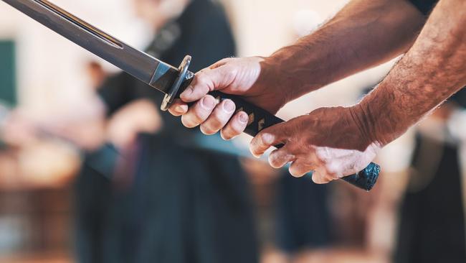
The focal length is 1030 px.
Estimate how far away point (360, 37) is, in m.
1.406
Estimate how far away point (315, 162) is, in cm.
132.5
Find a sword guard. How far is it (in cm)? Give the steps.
Pixel: (176, 83)
Endpoints: (163, 111), (190, 56)
Size in pixels = √((190 − 163)² + (111 − 56)²) = 61 px
Real size ≈ 7.3 cm
Depth = focal length × real size / size in pixels = 1030 × 7.3 / 61 = 123.3 cm
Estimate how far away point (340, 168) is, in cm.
131.0
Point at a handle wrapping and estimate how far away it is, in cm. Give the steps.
Pixel: (271, 119)
Endpoints: (185, 80), (374, 182)
Size in pixels = √((374 − 185)² + (182 − 80)²) = 215 px
Real size ≈ 27.6 cm
Depth = focal length × real size / size in pixels = 1030 × 27.6 / 215 = 132.2 cm
